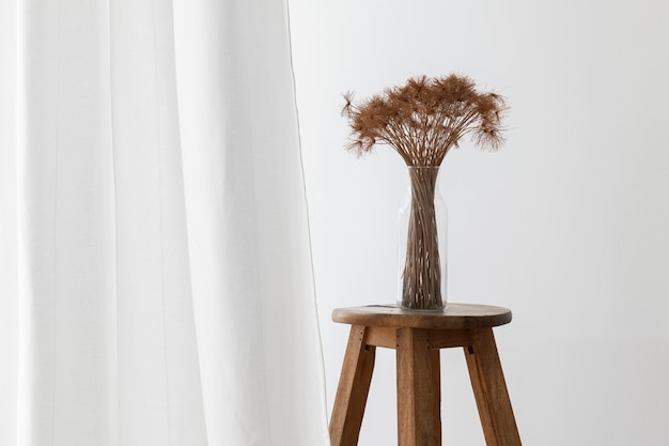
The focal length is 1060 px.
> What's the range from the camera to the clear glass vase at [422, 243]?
approx. 1.86 m
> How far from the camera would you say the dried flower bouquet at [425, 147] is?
approx. 1.88 m
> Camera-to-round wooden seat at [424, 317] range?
approx. 1.74 m
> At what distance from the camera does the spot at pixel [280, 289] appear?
approx. 1.32 m
